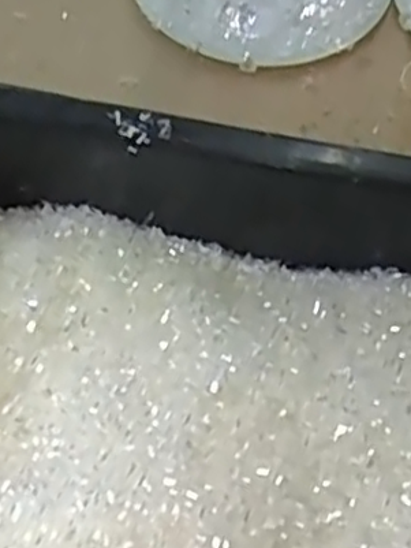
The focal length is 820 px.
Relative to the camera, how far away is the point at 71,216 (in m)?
0.293

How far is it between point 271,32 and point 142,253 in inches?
5.56

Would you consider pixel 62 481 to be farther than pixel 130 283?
No

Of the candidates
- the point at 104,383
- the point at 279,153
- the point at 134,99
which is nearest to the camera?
the point at 279,153

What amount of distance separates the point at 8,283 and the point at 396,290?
13.3 cm

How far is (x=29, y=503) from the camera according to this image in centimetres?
25.3

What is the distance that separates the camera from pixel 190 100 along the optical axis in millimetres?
376

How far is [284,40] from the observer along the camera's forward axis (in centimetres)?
37.3

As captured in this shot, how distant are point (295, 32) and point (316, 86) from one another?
0.091 feet

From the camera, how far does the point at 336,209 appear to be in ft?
0.865

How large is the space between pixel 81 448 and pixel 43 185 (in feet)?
0.303

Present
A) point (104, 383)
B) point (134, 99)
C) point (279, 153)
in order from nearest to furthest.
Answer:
point (279, 153) → point (104, 383) → point (134, 99)

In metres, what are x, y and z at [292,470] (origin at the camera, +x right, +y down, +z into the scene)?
(0.028, 0.063, 0.268)

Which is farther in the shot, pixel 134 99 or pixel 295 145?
pixel 134 99

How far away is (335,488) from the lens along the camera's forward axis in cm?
27.0

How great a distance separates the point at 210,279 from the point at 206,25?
14.2 centimetres

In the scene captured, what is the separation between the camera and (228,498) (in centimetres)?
25.7

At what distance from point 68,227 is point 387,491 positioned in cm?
13.9

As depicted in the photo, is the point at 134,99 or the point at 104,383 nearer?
the point at 104,383

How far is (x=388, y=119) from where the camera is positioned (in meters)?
0.365

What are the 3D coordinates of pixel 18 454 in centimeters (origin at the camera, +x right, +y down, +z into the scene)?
(-5.8, 5.6, 26.8)

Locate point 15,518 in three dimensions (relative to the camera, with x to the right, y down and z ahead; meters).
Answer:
(-0.054, 0.070, 0.249)

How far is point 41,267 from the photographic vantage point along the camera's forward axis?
287 mm
